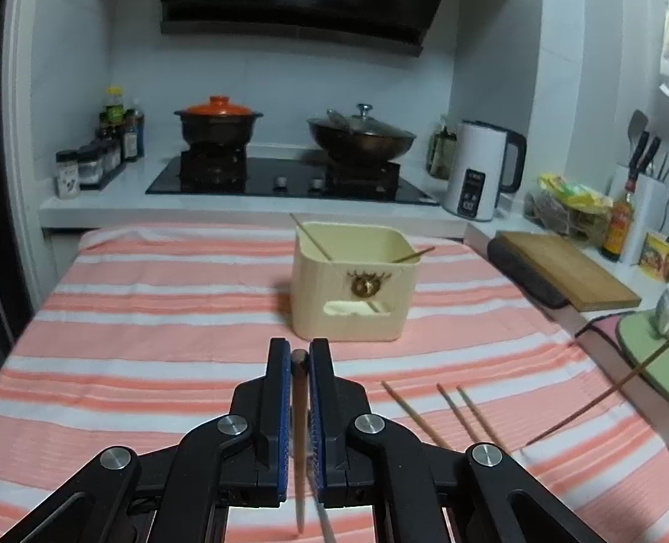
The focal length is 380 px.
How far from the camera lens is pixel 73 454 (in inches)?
9.98

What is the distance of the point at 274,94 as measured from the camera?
3.636 ft

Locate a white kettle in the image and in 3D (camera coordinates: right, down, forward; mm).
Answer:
(480, 170), at (335, -223, 794)

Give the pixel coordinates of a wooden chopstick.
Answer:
(299,437)

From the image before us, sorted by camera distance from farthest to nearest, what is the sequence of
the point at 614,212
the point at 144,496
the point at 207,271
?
the point at 614,212 > the point at 207,271 > the point at 144,496

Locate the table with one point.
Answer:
(152, 339)

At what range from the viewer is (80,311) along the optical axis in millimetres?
432

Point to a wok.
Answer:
(361,136)

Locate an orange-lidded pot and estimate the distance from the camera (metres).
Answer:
[218, 121], 0.811 metres

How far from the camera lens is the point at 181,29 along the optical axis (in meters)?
0.923

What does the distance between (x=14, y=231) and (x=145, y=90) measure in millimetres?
664

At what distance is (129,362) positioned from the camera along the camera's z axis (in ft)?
1.234

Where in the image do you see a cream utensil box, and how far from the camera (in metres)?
[355, 287], 0.442 metres

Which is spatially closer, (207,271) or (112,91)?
(207,271)

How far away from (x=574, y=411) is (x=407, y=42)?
42.97 inches

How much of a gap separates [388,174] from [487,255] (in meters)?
0.364

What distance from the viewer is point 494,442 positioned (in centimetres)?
35.1

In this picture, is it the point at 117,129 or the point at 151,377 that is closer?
the point at 151,377

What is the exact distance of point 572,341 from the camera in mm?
513

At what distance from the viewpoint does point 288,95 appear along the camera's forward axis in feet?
3.671

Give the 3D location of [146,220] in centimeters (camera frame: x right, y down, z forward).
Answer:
(-36.3, -9.8, 66.6)

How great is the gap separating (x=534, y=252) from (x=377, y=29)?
0.808 metres

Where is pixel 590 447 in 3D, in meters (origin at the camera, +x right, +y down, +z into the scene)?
(0.306, 0.208, 0.336)
